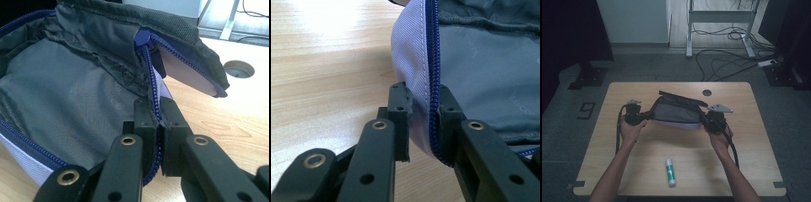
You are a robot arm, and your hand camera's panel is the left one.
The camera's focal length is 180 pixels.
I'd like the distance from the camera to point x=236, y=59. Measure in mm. Depth: 331mm.
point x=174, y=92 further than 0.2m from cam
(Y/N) Y
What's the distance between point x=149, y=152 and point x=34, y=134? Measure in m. I'd say 0.128m.
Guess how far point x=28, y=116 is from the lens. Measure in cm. It's about 17.5cm away.
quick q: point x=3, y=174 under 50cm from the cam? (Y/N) Y
